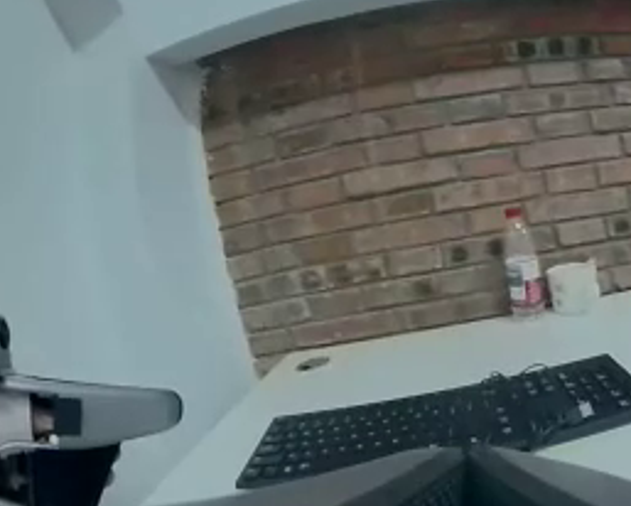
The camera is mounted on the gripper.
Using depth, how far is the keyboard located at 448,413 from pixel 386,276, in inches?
~16.8 inches.
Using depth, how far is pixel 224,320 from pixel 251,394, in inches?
~8.6 inches.
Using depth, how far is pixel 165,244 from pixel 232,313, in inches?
~8.6 inches.
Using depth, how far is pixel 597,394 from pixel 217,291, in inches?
~29.4 inches.
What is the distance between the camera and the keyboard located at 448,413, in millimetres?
~361 millimetres.
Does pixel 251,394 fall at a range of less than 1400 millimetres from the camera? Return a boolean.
True
